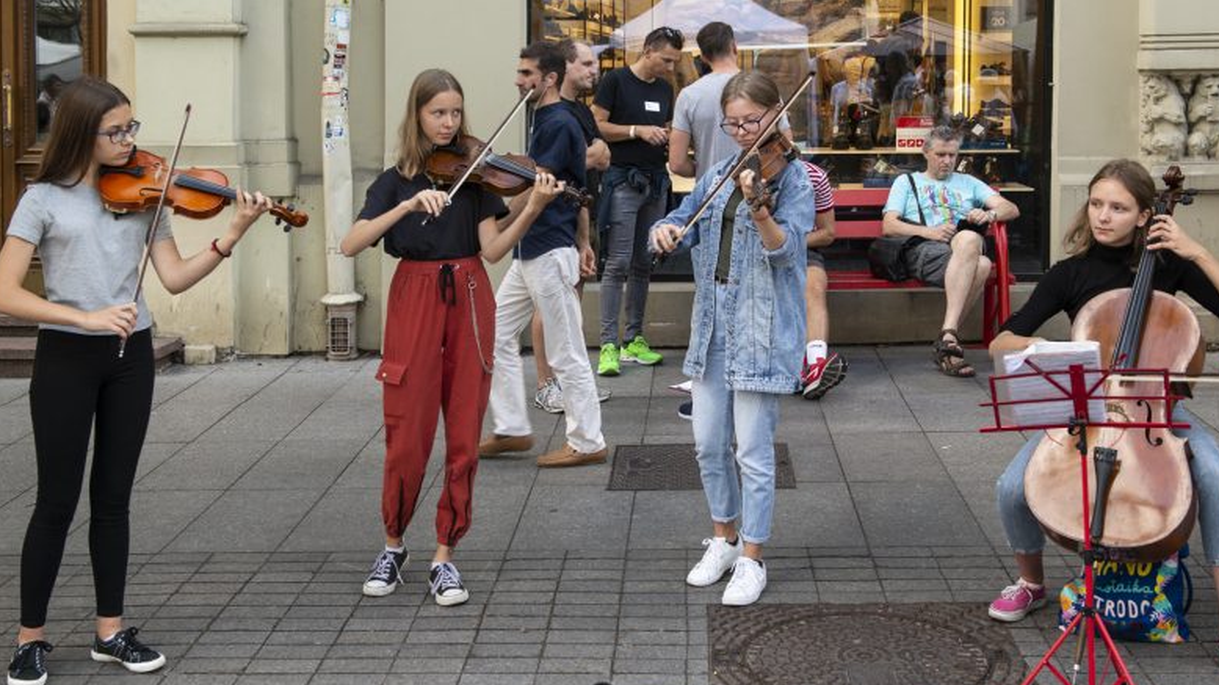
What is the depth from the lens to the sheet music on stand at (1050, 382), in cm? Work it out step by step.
Edge pixels: (993, 384), (1102, 384)
Actual size across the view ~ 32.5 cm
Size in the image = 1102 - 993 = 109 px
Focal length ~ 1810 px
Depth = focal length * actual size / size in the image = 1810 * 32.5 / 109 = 539.7 cm
